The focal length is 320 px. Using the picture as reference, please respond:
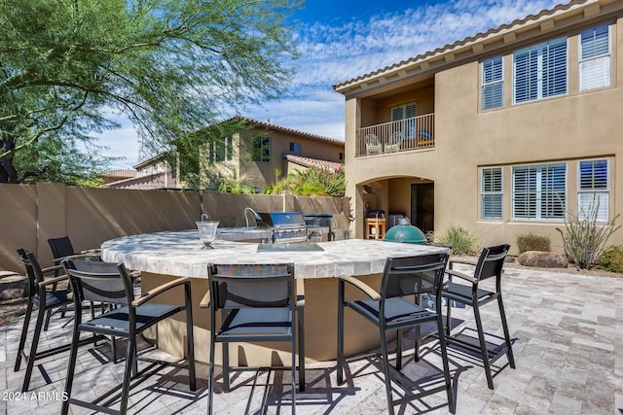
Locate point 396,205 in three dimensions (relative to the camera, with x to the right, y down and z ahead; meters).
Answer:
(4.04, -0.09, 14.98)

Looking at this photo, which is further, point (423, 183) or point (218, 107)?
point (423, 183)

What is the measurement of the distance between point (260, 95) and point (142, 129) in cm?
264

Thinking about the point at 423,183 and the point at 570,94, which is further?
the point at 423,183

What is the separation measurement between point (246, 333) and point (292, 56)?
20.4ft

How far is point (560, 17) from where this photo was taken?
28.6ft

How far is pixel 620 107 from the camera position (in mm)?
8125

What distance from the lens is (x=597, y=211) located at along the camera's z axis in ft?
27.7

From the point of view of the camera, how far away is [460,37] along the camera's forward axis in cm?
1055

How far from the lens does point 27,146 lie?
7180 millimetres

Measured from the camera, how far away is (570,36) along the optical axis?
29.2 feet

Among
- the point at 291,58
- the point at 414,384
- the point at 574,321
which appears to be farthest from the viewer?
the point at 291,58

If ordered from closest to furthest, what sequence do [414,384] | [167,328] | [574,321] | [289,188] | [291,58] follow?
1. [414,384]
2. [167,328]
3. [574,321]
4. [291,58]
5. [289,188]

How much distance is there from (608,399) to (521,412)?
0.87 metres

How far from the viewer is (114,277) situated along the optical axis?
2219 mm

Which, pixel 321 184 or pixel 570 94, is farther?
pixel 321 184

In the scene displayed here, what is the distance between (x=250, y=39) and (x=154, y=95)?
2.17 metres

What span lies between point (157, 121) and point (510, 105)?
10.0 meters

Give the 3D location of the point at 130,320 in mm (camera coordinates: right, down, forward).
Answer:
(-1271, 795, 2221)

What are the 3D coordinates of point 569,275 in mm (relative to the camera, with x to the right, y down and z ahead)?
(6190, 1632, 7559)

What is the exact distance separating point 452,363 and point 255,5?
6270 mm

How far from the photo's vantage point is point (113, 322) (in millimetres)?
2426

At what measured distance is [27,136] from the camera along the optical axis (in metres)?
7.17
